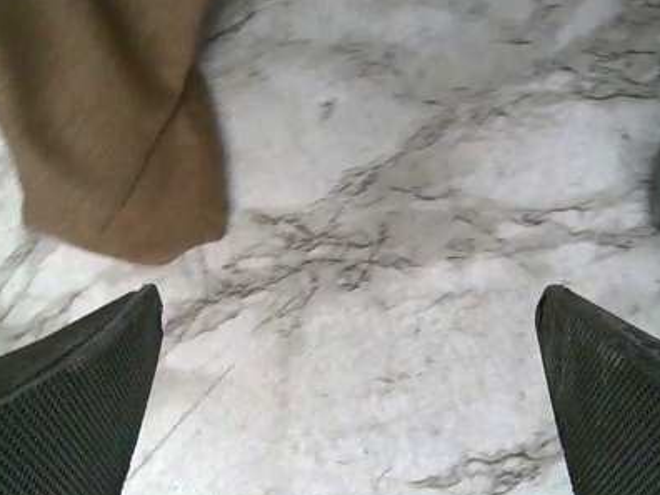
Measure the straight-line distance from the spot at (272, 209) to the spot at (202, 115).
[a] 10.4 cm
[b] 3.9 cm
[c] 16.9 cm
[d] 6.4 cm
d
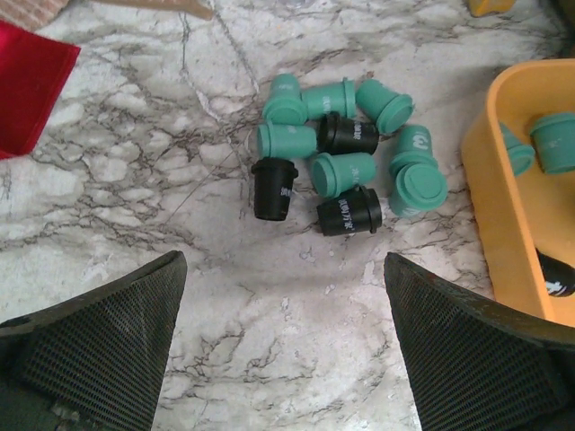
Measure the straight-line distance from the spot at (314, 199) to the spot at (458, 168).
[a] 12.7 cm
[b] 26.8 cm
a
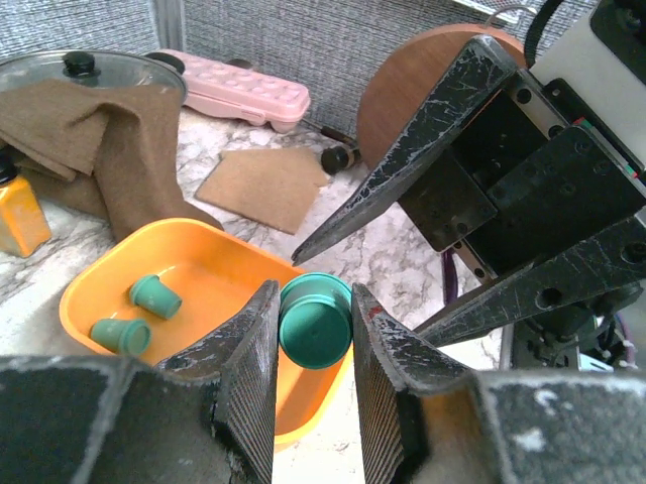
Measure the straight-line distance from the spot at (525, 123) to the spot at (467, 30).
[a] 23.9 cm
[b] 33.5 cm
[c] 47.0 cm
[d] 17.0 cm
b
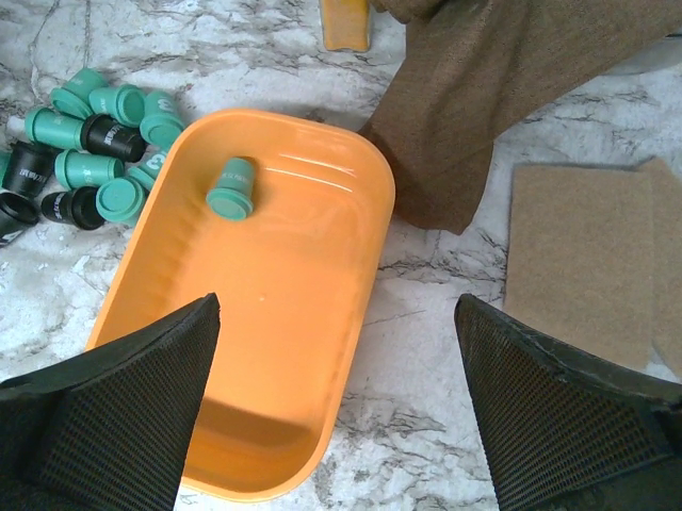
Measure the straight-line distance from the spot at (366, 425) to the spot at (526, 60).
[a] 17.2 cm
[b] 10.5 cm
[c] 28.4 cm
c
